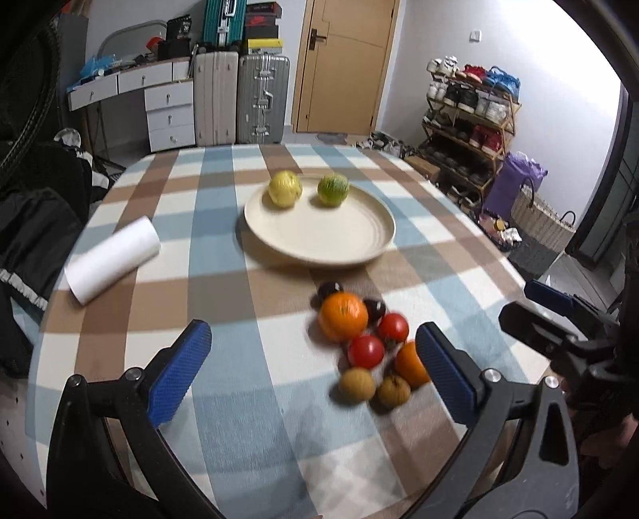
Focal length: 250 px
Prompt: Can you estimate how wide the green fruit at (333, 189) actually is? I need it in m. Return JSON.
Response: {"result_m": 0.048}

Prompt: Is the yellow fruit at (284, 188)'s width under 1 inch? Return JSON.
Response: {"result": false}

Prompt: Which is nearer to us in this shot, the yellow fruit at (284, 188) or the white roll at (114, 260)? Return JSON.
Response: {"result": "white roll"}

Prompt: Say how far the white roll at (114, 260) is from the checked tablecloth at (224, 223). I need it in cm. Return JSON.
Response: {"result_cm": 15.6}

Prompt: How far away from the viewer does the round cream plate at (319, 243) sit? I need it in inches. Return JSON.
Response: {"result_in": 11.9}

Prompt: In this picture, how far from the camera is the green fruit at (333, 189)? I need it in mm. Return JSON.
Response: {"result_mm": 343}

